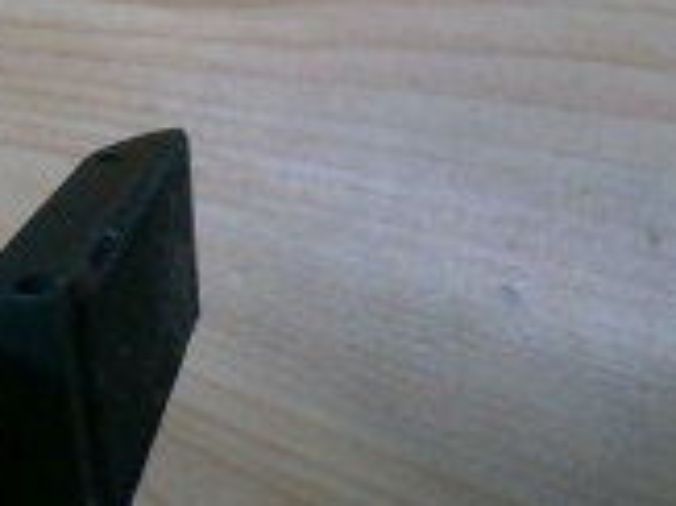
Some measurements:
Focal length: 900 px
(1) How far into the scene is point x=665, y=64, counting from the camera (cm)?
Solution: 14.1cm
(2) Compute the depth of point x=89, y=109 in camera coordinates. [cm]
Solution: 16.1cm
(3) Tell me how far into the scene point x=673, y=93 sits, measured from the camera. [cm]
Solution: 13.9cm
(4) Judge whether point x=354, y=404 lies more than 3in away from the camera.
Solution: Yes
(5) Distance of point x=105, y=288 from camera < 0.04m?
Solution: No
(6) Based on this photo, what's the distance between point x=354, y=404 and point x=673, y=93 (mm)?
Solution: 69mm
